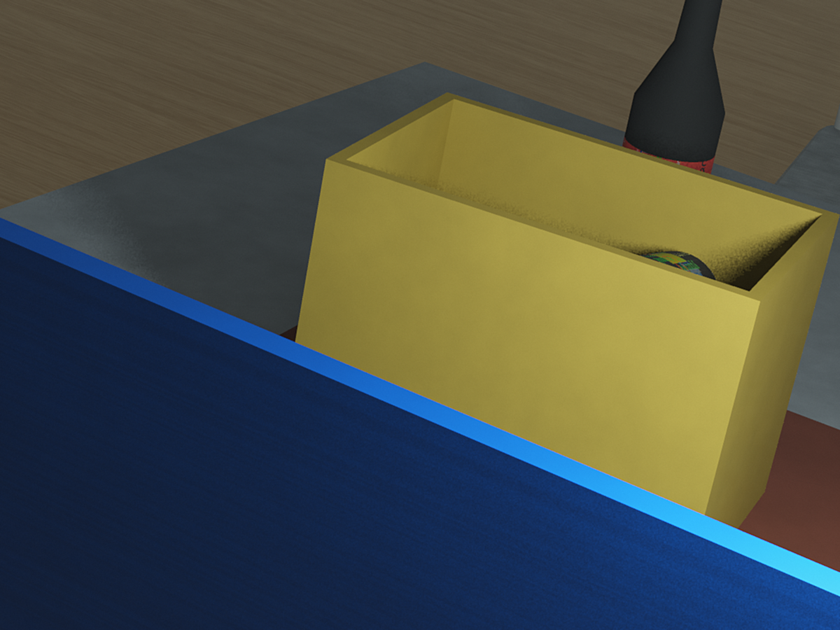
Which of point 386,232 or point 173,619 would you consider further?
point 386,232

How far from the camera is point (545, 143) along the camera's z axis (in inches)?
62.81

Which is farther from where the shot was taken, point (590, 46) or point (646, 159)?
point (590, 46)

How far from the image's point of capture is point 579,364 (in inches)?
56.05

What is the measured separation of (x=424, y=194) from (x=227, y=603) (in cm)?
37.0

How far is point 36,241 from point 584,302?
15.25 inches

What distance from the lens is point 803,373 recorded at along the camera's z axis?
1.83 metres

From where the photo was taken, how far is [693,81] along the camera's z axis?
1.78 m

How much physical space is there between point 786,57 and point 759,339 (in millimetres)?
3859

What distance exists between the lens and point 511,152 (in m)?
1.61

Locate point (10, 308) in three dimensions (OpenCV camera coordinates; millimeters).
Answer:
(-217, -4, 1181)

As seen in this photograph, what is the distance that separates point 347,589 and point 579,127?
1260 mm

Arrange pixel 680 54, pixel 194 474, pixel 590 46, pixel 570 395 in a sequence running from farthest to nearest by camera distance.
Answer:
pixel 590 46, pixel 680 54, pixel 570 395, pixel 194 474

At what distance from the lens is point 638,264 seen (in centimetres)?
138.5

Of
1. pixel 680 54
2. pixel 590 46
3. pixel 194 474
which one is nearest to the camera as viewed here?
pixel 194 474

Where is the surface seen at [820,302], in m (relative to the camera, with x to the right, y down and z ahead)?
(0.357, -0.012, 1.983)

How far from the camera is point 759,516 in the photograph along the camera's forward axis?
1.58 meters

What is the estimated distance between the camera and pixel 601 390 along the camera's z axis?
1.42 meters

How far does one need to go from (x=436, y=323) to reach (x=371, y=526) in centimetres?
37.5

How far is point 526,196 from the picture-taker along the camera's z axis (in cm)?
161.4

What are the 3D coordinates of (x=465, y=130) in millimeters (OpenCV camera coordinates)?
(33, -134, 1618)

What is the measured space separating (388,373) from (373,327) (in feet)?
0.11
